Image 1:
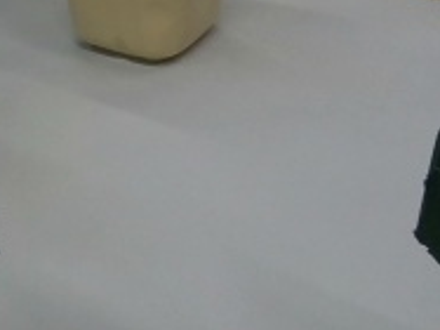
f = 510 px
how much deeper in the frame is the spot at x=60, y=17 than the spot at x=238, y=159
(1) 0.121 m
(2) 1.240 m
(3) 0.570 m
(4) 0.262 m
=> 1
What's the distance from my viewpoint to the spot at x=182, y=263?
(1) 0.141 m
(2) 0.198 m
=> 2
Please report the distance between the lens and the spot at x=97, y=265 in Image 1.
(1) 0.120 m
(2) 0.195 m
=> 2
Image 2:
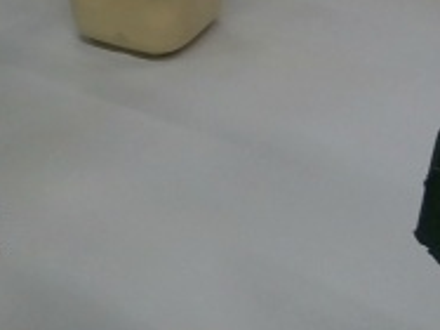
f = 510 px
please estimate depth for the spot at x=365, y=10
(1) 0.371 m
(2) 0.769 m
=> 1
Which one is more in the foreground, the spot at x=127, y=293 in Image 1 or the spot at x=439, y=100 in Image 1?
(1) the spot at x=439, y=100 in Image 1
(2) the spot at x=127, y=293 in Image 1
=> 2
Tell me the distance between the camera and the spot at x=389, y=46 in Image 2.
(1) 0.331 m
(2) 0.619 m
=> 1
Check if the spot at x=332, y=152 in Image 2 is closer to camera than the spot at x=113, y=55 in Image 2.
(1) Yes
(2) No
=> 1
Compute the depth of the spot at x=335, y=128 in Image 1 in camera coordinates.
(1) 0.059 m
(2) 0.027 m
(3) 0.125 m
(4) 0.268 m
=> 4
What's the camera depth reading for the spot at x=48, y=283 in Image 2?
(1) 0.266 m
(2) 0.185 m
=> 2
